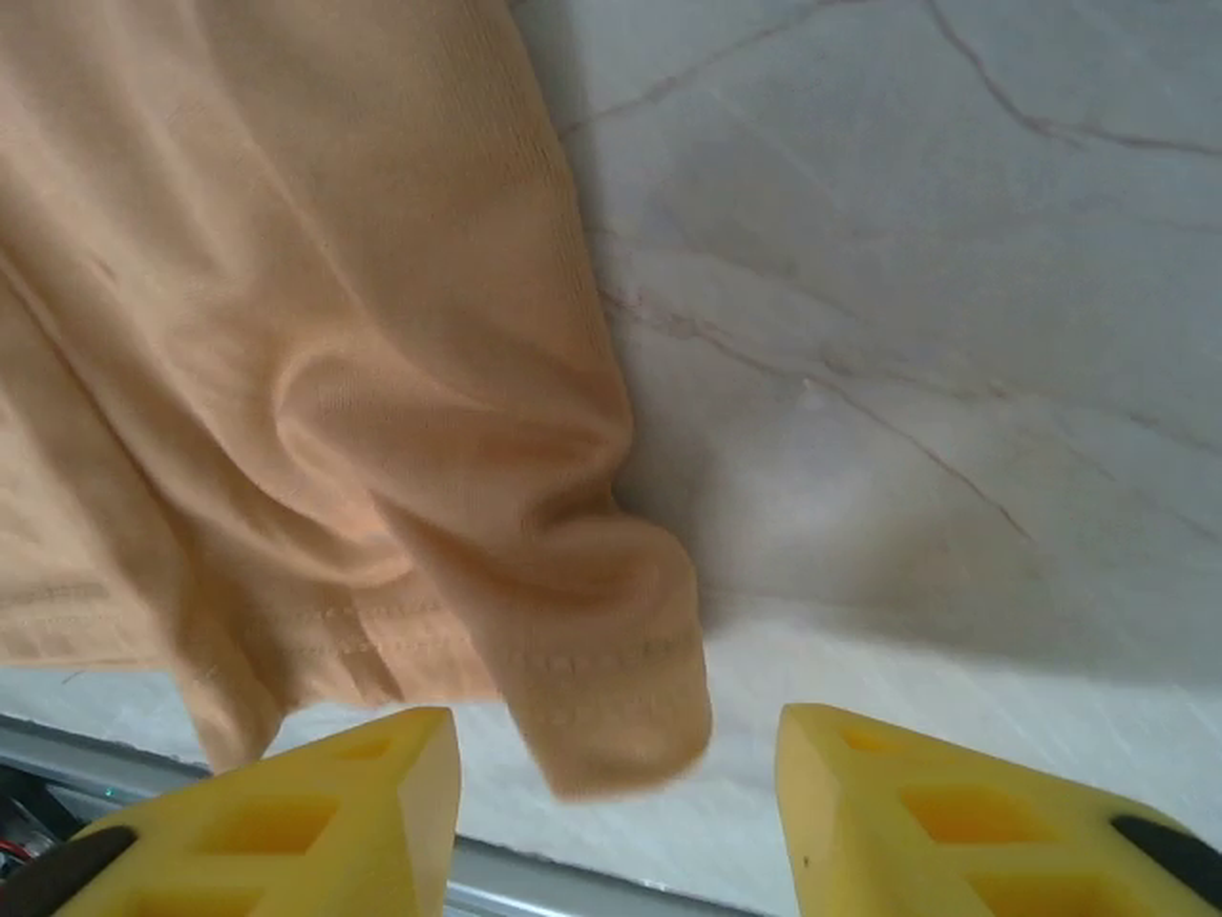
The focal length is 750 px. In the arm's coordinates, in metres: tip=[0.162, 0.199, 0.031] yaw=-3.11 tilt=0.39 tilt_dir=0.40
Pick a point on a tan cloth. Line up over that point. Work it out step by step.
Tan cloth: pixel (316, 425)
Spot straight below the gripper: (614, 744)
Error right in the image ≈ -0.047 m
Error up in the image ≈ 0.030 m
Image right, in the arm's axes = (cos(yaw), sin(yaw)) = (cos(-3.11), sin(-3.11)) = (-1.000, -0.032)
Image up, in the arm's axes = (-sin(yaw), cos(yaw)) = (0.032, -1.000)
Move = error right × image right + error up × image up = -0.047 × (-1.000, -0.032) + 0.030 × (0.032, -1.000) = (0.048, -0.028) m
New position = tip + move = (0.162, 0.199) + (0.048, -0.028) = (0.210, 0.171) m
Distance to move = √(0.048² + (-0.028)²) = 0.056 m
Lined up to begin with (within 0.02 m)? 0.056 ≥ 0.02, so no
